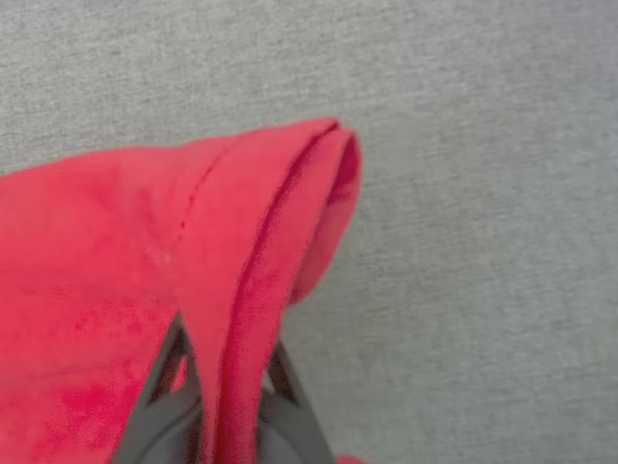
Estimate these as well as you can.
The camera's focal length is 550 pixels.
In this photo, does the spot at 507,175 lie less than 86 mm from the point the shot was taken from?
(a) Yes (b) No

b

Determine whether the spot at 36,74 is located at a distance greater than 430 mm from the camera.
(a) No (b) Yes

a

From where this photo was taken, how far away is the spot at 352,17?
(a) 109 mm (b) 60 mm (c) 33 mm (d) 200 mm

d

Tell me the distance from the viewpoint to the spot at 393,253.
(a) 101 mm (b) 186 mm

b

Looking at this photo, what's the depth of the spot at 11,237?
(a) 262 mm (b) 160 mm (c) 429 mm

b

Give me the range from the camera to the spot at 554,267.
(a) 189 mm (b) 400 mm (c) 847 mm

a

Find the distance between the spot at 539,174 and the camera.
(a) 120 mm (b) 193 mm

b

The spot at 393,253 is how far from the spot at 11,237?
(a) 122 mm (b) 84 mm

a

